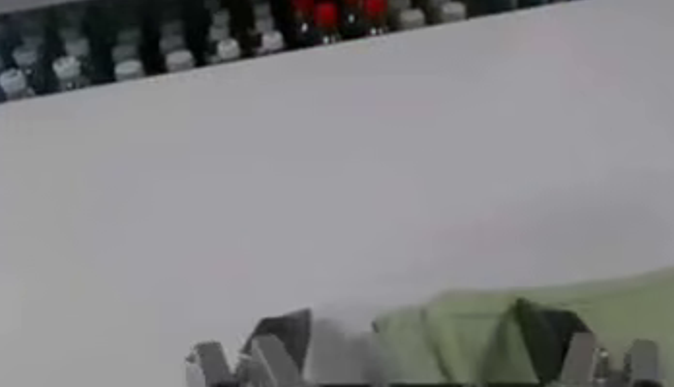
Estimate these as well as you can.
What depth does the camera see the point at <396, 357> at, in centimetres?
22.6cm.
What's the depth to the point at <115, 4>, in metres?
1.064m.
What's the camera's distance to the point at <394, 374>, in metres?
0.222m.
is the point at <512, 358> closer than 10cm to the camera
Nope.
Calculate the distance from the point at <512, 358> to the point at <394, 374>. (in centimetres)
4.4cm.
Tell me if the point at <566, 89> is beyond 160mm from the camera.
Yep.
